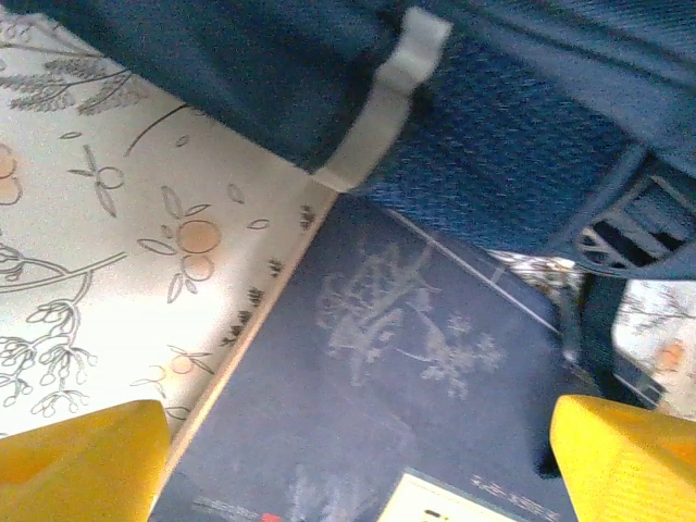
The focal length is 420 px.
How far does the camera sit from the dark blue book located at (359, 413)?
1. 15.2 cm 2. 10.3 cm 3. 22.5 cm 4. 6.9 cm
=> 1. 15.2 cm
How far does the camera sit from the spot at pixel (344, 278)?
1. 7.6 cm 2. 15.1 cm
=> 2. 15.1 cm
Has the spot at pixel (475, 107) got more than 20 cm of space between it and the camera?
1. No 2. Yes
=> 1. No
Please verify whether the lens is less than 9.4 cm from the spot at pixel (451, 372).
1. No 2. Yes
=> 1. No
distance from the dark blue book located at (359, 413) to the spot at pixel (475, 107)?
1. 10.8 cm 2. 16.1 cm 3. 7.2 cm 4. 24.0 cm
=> 1. 10.8 cm
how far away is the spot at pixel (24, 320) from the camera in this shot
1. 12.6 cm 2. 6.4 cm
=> 1. 12.6 cm
